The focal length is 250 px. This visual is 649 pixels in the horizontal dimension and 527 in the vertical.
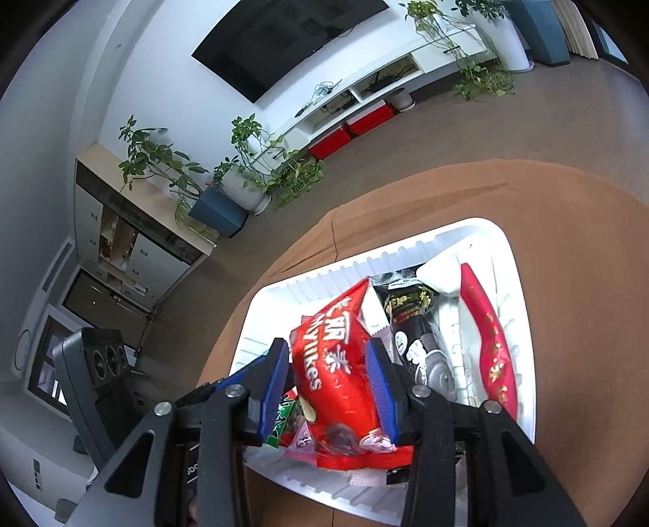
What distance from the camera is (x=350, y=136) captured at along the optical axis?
1837mm

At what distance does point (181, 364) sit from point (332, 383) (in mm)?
2397

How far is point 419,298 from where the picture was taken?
16.0cm

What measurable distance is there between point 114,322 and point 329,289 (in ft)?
17.925

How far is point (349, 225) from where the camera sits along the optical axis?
329mm

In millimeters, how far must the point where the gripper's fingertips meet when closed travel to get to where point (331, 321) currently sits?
15

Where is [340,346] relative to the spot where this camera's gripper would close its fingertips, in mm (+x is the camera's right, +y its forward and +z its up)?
(6, -9, 5)

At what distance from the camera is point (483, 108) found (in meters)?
1.045

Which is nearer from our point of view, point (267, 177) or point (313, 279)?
point (313, 279)

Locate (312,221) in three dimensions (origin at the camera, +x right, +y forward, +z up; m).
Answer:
(-0.093, 1.563, 0.386)

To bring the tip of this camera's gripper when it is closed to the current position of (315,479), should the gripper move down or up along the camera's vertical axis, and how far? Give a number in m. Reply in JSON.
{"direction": "down", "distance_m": 0.107}

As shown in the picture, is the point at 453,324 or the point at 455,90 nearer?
the point at 453,324

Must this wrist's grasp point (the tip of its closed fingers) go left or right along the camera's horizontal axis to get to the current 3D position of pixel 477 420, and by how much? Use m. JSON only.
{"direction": "right", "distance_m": 0.049}

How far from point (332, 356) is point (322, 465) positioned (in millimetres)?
70

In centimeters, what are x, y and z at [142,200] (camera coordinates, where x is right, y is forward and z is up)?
(-213.4, 219.6, 93.5)

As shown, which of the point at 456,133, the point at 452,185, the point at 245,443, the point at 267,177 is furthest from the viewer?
the point at 267,177

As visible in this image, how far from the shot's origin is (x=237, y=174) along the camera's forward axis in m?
1.942

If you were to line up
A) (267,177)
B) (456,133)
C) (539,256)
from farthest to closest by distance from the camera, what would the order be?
(267,177) > (456,133) > (539,256)

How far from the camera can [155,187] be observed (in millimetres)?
2302

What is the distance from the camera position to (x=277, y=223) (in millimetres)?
1906

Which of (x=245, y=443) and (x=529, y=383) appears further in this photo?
(x=529, y=383)

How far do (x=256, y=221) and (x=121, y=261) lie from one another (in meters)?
2.963

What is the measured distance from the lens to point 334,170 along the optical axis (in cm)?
176.2

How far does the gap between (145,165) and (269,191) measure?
1277 millimetres

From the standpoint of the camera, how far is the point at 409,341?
0.142m

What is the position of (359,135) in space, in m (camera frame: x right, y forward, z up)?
(0.274, 1.811, 1.219)

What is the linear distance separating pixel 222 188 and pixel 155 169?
82.8 centimetres
